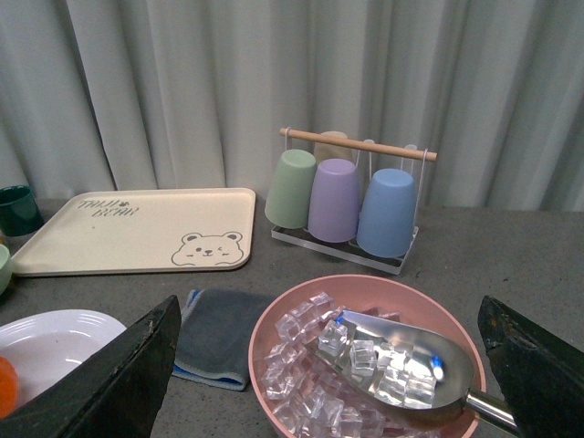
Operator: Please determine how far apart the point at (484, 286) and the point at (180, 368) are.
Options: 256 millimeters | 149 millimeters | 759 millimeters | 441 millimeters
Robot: 441 millimeters
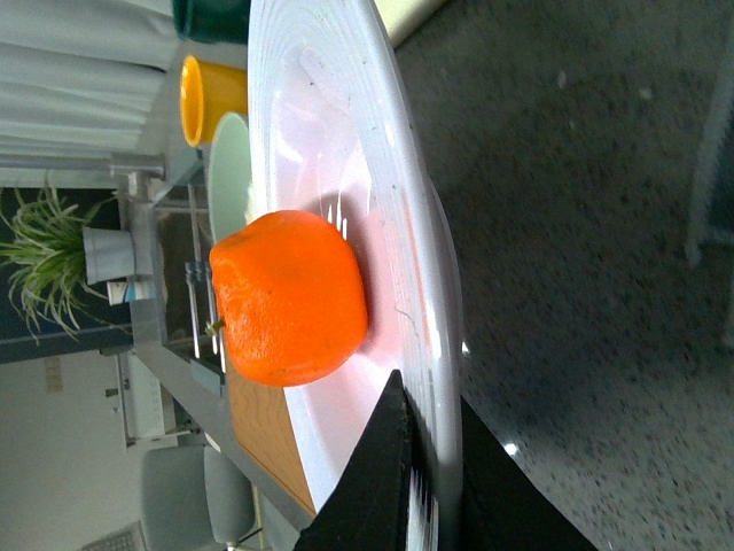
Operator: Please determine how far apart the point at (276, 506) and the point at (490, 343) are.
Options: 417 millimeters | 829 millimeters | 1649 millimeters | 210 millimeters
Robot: 417 millimeters
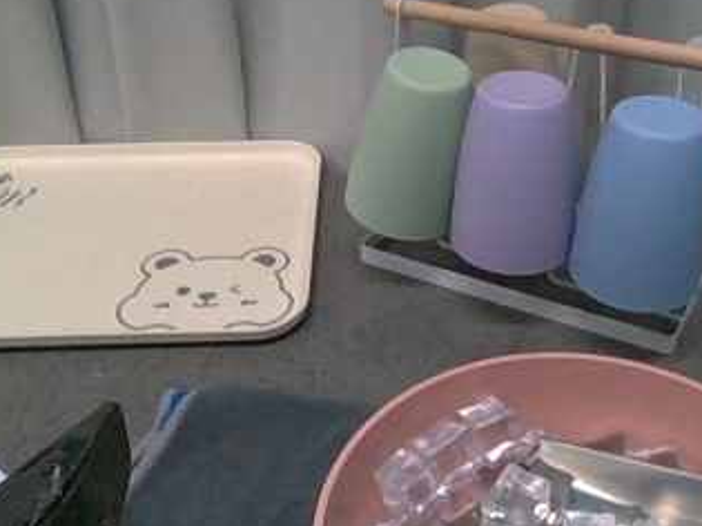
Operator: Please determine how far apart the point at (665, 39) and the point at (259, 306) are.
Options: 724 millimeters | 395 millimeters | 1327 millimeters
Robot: 395 millimeters
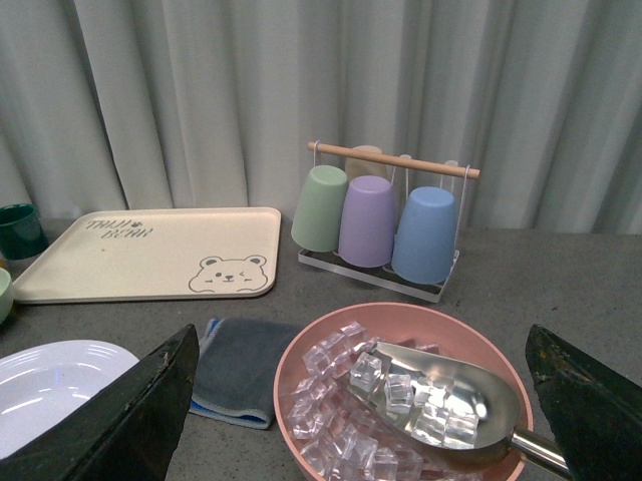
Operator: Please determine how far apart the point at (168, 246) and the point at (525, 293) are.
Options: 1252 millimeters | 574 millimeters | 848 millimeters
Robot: 574 millimeters
